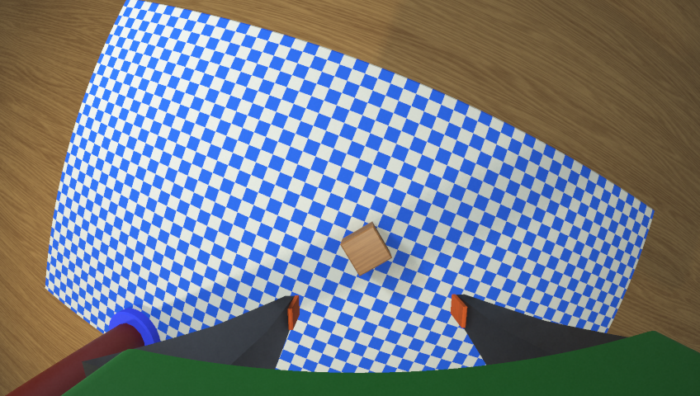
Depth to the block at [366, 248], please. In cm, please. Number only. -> 36.8
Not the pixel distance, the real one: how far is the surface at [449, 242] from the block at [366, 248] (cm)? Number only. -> 11.0
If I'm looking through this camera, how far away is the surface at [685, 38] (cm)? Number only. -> 96.3
